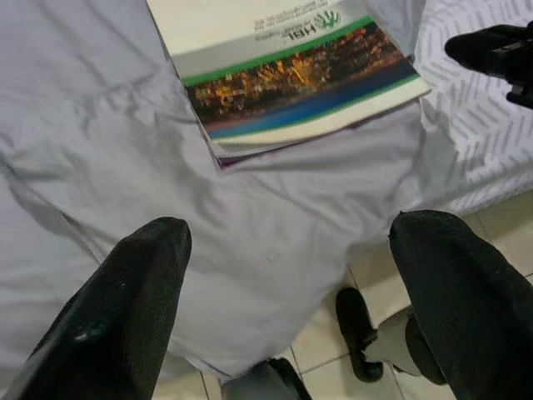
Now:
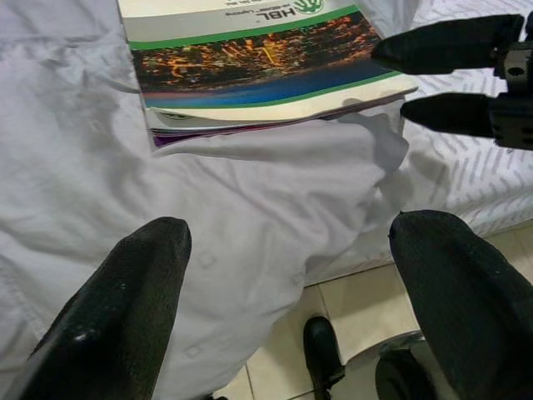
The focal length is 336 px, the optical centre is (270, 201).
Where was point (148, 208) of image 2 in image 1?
[225, 221]
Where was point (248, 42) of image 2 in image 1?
[279, 64]
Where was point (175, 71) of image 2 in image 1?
[223, 100]
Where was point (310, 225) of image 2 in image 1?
[348, 219]
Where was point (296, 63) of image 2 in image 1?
[323, 80]
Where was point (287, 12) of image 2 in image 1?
[309, 30]
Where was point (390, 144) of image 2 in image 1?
[409, 144]
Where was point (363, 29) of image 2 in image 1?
[378, 39]
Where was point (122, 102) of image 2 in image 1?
[186, 134]
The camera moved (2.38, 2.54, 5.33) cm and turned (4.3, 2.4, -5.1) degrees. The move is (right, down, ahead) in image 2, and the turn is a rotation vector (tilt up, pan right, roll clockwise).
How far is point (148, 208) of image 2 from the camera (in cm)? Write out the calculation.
Same point in image 1: (225, 221)
Lens distortion: small
Corrected for the turn = (225, 221) rotated by (-4.3, -2.4, 5.1) degrees = (207, 242)
Parallax in x = 207 - 148 = 59 px
Pixels from centre = 207 - 270 = -63 px
Depth = (focal length · move right - pixels from centre · move ahead) / parallax = (336 · 2.38 - (-63) · 5.33) / 59 = (799.68 - (-335.79)) / 59 = 1135.47 / 59 = 19.2 cm
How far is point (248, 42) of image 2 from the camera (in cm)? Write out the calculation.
Same point in image 1: (279, 64)
Lens distortion: small
Corrected for the turn = (279, 64) rotated by (-4.3, -2.4, 5.1) degrees = (276, 93)
Parallax in y = 93 - 42 = 51 px
Pixels from centre = 93 - 201 = -108 px
Depth = (focal length · move down - pixels from centre · move ahead) / parallax = (336 · 2.54 - (-108) · 5.33) / 51 = (853.44 - (-575.64)) / 51 = 1429.08 / 51 = 28.0 cm
